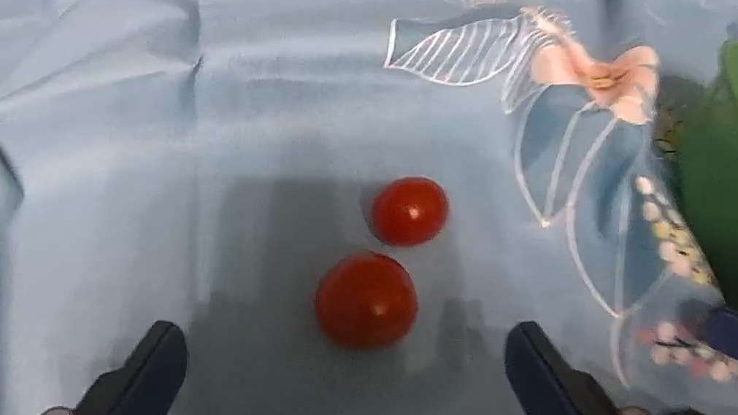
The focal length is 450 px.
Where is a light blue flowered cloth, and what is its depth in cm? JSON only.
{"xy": [153, 74], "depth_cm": 16.1}
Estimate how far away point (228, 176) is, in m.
0.174
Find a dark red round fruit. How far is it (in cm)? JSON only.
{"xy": [364, 304], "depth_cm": 13.0}
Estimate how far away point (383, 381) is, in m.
0.139
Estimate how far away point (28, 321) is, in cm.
12.9
